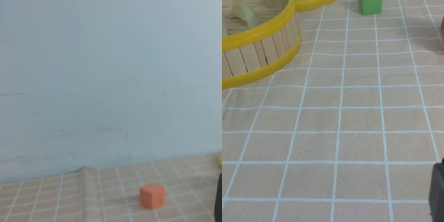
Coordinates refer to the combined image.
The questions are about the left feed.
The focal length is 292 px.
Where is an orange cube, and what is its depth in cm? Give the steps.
Position in the image: (152, 195)
Edges: (139, 196), (164, 196)
Apparent size = 164 - 139 = 25 px
Real size ≈ 4.2 cm
Depth = focal length × real size / apparent size = 292 × 4.2 / 25 = 49.1 cm
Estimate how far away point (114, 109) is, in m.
0.63
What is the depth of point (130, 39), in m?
0.59
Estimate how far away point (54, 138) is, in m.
0.62
